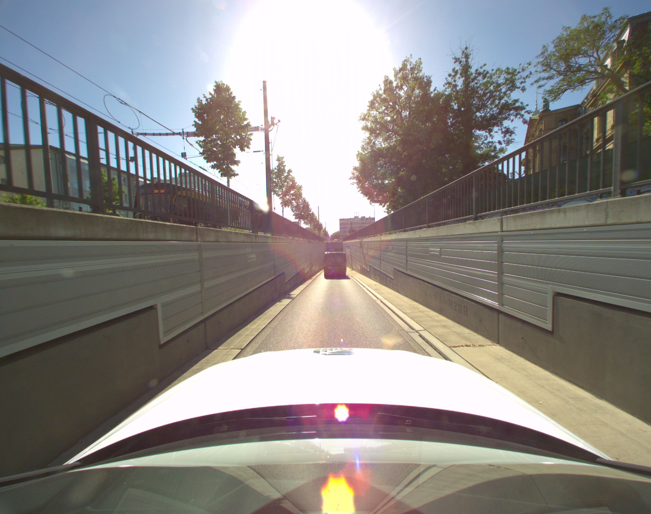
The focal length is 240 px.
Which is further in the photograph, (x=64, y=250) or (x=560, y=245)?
(x=560, y=245)

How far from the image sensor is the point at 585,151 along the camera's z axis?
109 inches

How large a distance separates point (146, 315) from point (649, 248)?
494cm

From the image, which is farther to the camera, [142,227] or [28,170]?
[142,227]

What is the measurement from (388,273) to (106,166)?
1084 centimetres

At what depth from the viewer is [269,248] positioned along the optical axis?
8.46 m

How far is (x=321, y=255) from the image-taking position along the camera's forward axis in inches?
1637

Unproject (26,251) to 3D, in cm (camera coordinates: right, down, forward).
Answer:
(-216, -3, 174)

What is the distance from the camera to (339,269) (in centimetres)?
2100

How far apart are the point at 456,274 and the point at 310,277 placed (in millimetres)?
16647

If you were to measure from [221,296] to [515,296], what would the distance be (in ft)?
16.2

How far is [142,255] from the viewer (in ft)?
9.15

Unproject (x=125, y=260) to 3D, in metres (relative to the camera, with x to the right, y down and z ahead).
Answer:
(-2.14, 0.05, 2.55)

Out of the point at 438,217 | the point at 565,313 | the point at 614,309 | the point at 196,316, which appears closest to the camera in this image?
the point at 614,309

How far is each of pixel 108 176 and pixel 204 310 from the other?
2260 mm

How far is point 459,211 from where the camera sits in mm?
5527

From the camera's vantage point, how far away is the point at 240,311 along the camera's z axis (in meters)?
5.66

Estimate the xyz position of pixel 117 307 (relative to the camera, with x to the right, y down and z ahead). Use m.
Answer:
(-2.13, 0.51, 2.44)

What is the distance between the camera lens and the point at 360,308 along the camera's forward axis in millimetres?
7446

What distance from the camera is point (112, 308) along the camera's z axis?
2.38 metres

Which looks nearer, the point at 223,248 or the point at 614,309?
the point at 614,309

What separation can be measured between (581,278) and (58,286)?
194 inches

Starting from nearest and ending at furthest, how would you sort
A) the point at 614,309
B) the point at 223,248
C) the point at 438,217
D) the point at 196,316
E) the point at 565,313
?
the point at 614,309 < the point at 565,313 < the point at 196,316 < the point at 223,248 < the point at 438,217
